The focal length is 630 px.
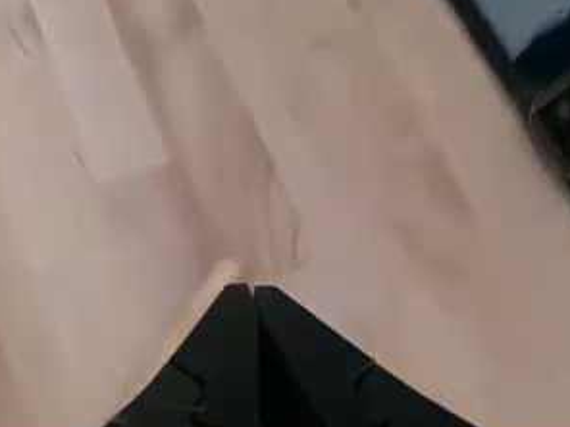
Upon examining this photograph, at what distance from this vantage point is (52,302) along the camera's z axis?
0.298 m

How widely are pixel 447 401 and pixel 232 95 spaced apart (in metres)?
0.199

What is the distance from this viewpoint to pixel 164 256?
31.8 cm

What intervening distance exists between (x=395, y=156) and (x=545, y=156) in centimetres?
8.9

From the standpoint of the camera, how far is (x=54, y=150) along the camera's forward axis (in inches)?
12.80

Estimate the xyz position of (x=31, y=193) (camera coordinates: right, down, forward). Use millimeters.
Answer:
(-134, -11, 314)

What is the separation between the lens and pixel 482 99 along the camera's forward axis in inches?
15.41

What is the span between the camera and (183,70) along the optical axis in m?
0.358

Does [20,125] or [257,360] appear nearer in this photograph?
[257,360]

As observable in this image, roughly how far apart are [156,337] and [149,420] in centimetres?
25.1

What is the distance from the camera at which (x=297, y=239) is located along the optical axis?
13.24 inches

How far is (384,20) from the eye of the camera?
39.8cm

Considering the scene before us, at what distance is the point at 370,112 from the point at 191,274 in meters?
0.143

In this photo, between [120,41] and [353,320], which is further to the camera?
[120,41]

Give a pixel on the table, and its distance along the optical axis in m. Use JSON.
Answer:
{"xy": [293, 149], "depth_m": 0.354}

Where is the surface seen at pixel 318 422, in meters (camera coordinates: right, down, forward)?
(0.003, 0.021, 0.064)

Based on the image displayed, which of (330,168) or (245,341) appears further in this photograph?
(330,168)

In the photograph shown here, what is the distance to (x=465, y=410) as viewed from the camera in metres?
0.323
